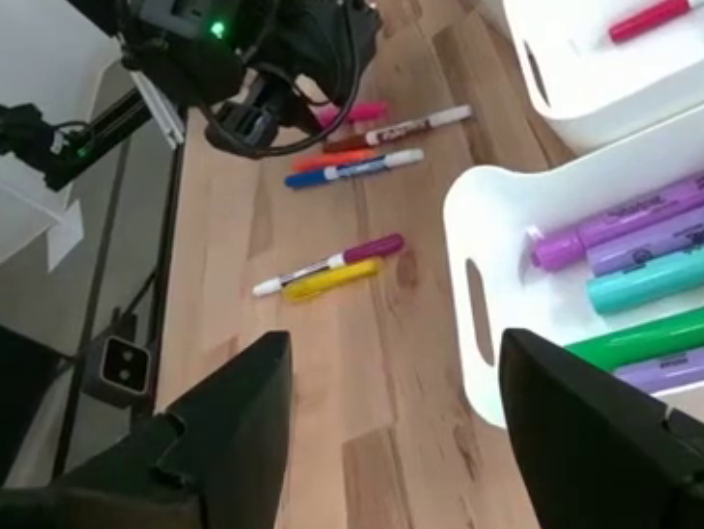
1. Mirror this picture across its horizontal midline: is the red marker near (660,14) now left or right of centre?
Right
2. With respect to the red marker near (660,14), does a rightward slide of the gripper in the camera image move it toward it or away from it?
Toward it
